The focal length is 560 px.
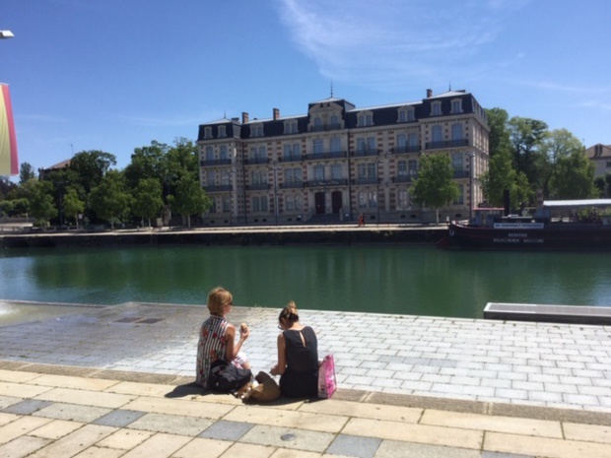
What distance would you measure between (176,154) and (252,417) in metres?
63.7

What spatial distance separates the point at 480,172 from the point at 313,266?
28.9 metres

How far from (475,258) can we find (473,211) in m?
12.0

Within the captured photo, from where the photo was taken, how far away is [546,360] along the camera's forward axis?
7539mm

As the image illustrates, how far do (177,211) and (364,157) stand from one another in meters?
19.5

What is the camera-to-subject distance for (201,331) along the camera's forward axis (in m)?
6.02

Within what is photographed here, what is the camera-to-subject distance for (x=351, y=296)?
19.7 m

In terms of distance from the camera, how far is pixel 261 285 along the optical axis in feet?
78.1

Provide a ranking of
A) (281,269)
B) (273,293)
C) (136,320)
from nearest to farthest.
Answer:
(136,320) → (273,293) → (281,269)

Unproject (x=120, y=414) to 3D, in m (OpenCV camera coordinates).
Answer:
(-1.74, 1.74, 5.23)

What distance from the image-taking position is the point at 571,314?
32.4ft

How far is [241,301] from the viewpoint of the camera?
19.2 m

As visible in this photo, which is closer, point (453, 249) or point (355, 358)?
point (355, 358)

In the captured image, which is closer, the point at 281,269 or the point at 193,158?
the point at 281,269

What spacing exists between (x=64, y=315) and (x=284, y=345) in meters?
8.26

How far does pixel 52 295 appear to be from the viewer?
22.6m

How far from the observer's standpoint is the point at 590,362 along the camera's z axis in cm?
734

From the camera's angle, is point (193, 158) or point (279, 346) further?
point (193, 158)

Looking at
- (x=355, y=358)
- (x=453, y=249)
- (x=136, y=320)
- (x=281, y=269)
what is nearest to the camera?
(x=355, y=358)

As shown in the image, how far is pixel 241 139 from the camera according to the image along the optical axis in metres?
60.0

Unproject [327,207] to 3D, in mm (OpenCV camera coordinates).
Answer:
(2244, -2194, 56312)

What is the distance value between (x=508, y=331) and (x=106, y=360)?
6.44m

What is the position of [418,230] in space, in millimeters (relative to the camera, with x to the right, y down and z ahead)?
(7953, 139, 39219)
